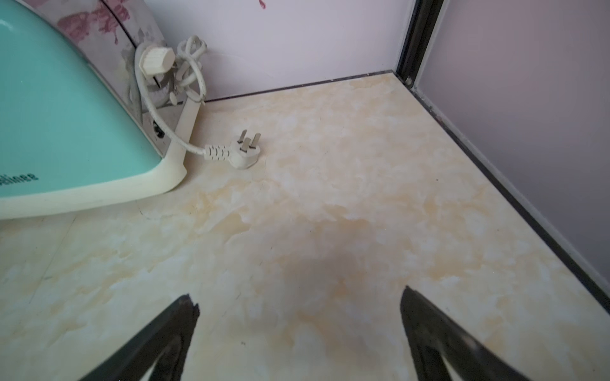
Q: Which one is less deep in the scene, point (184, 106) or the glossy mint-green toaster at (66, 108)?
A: The glossy mint-green toaster at (66, 108)
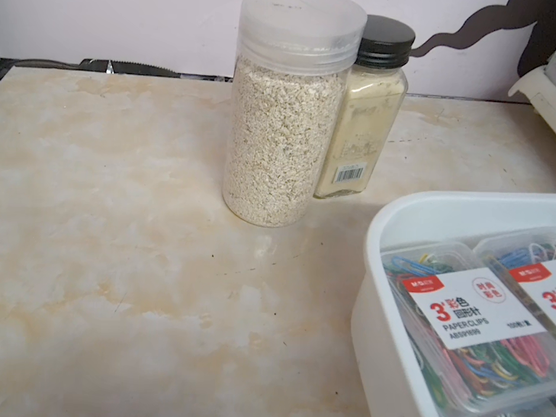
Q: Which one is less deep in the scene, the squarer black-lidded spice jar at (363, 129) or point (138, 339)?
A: Point (138, 339)
